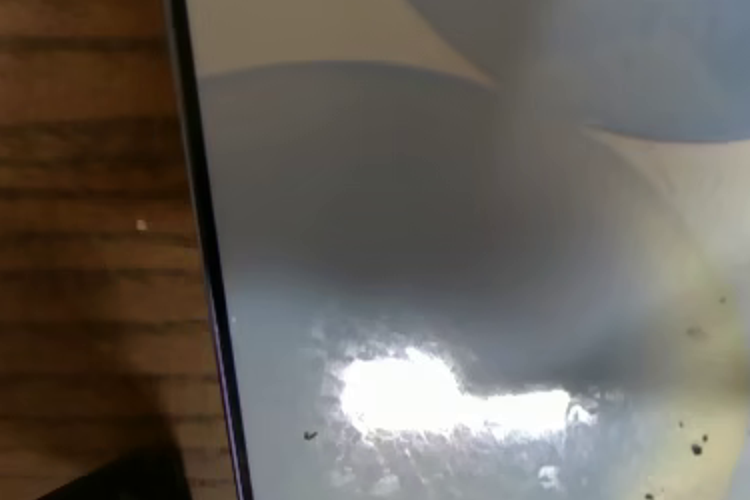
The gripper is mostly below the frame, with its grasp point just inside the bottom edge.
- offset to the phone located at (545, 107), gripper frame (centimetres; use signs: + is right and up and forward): (1, 6, 0)
